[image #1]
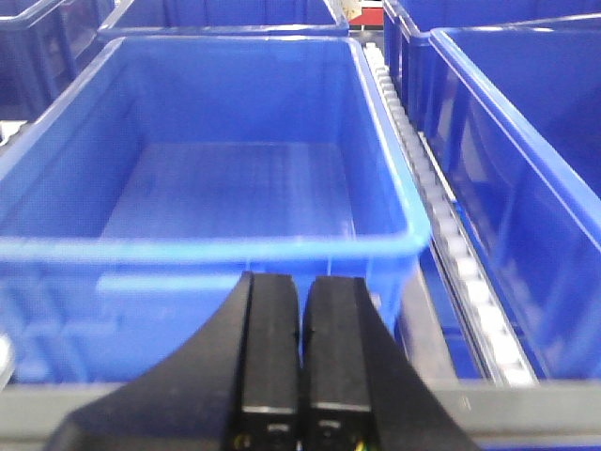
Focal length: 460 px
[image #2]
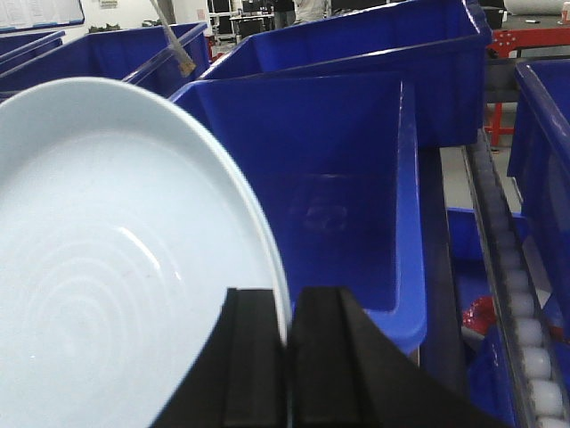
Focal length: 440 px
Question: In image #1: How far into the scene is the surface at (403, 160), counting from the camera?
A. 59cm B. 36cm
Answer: B. 36cm

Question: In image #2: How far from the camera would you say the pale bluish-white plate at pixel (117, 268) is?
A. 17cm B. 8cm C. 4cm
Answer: A. 17cm

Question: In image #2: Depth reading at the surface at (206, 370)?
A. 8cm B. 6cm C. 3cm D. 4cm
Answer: A. 8cm

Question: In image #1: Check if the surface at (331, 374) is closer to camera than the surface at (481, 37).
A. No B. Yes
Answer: B. Yes

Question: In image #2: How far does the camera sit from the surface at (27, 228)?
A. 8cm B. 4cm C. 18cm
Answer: C. 18cm

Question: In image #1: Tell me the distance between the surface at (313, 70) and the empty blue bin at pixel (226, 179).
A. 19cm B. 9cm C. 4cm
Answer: A. 19cm

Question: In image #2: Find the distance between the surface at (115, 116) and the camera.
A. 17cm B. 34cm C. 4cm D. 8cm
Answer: A. 17cm

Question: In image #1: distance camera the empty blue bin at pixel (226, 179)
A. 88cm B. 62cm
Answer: B. 62cm

